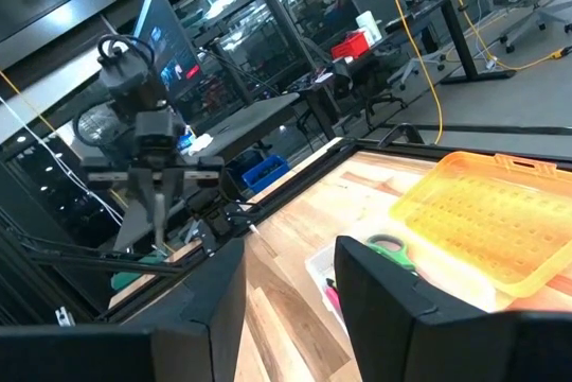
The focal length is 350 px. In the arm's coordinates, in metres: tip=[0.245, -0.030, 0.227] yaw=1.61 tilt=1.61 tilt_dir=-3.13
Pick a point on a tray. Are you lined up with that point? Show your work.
Tray: at (498, 207)
Going straight down, the gripper lands: below the image
Offset right in the image ≈ 0.175 m
Offset up in the image ≈ 0.270 m
Image right, in the arm's axes = (cos(yaw), sin(yaw)) = (cos(1.61), sin(1.61)) = (-0.039, 0.999)
Image up, in the arm's axes = (-sin(yaw), cos(yaw)) = (-0.999, -0.039)
Move = offset right × image right + offset up × image up = 0.175 × (-0.039, 0.999) + 0.270 × (-0.999, -0.039) = (-0.277, 0.164) m
New position = tip + move = (0.245, -0.030) + (-0.277, 0.164) = (-0.032, 0.134) m
Length of the move = √((-0.277)² + 0.164²) = 0.322 m
Lined up (within 0.02 m)? 0.322 ≥ 0.02, so no
